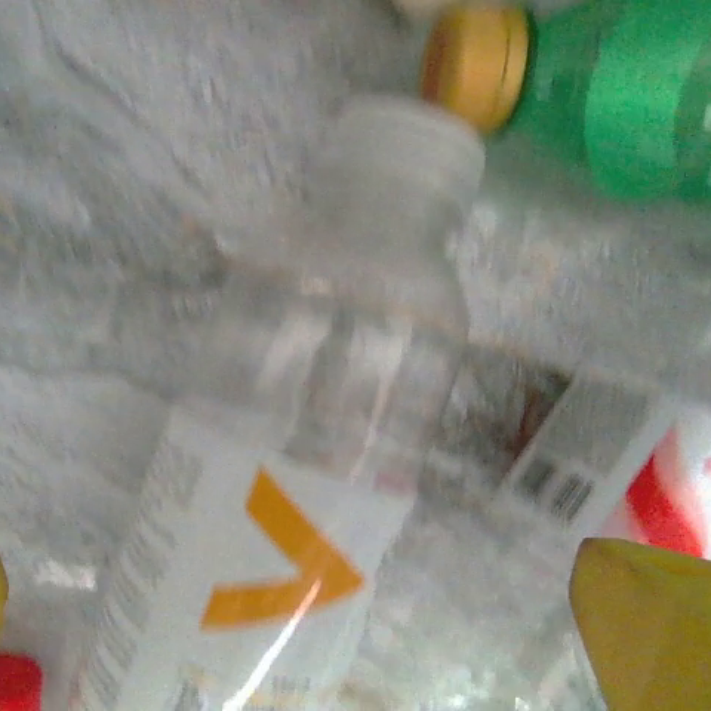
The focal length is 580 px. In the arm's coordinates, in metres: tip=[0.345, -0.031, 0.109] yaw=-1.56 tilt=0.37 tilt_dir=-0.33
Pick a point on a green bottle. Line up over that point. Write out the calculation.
Green bottle: at (627, 85)
Going straight down, the gripper lands at: (267, 509)
Error right in the image ≈ 0.087 m
Error up in the image ≈ 0.093 m
Image right, in the arm's axes = (cos(yaw), sin(yaw)) = (cos(-1.56), sin(-1.56)) = (0.011, -1.000)
Image up, in the arm's axes = (-sin(yaw), cos(yaw)) = (1.000, 0.011)
Move = error right * image right + error up * image up = 0.087 * (0.011, -1.000) + 0.093 * (1.000, 0.011) = (0.094, -0.086) m
Target = tip + move = (0.345, -0.031) + (0.094, -0.086) = (0.439, -0.117) m
Length of the move = sqrt(0.094^2 + (-0.086)^2) = 0.127 m
Lined up already (within 0.02 m)? 0.127 >= 0.02, so no
